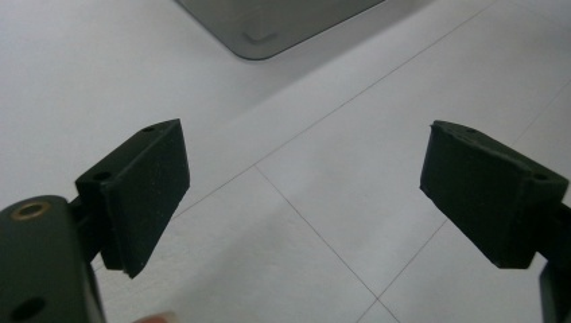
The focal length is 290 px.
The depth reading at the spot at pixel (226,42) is 22.0 cm.
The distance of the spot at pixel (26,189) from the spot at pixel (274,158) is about 13.2 cm.
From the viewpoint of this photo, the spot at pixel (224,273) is 13.6 cm away.
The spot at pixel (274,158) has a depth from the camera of 17.2 cm.
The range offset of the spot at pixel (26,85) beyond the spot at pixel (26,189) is 3.8 cm.
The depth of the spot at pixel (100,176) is 7.2 cm.
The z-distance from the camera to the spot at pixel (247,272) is 13.7 cm.
